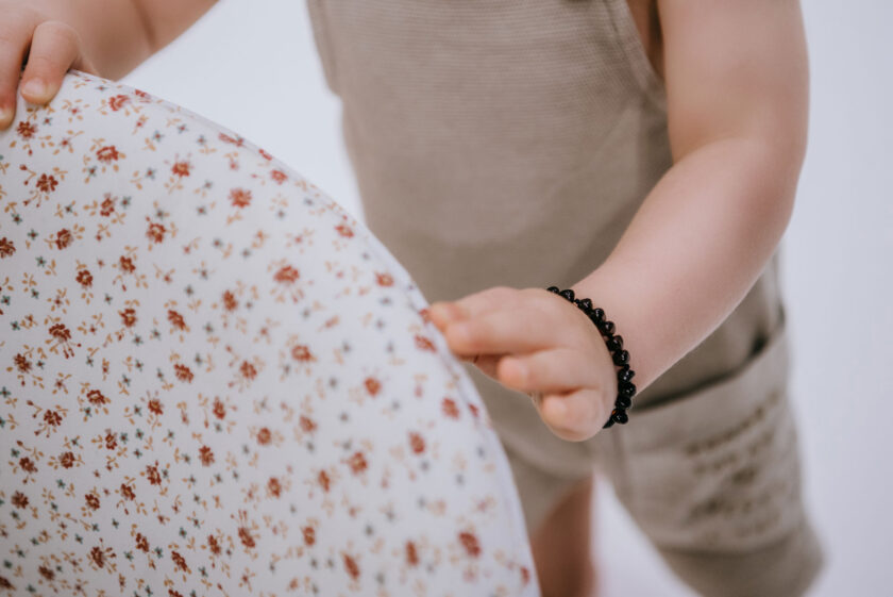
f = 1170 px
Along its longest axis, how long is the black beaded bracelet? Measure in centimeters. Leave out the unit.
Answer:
4.4
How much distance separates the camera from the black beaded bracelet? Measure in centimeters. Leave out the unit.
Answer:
35.8
